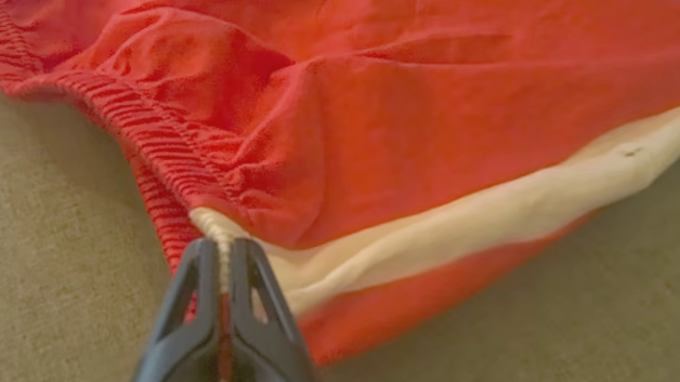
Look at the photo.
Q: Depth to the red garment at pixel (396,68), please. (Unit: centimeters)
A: I'd say 18.0 cm.
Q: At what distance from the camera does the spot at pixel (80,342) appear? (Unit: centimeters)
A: Maybe 13.7 cm.
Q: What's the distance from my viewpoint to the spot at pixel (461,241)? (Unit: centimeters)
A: The camera is 14.7 cm from the spot at pixel (461,241).
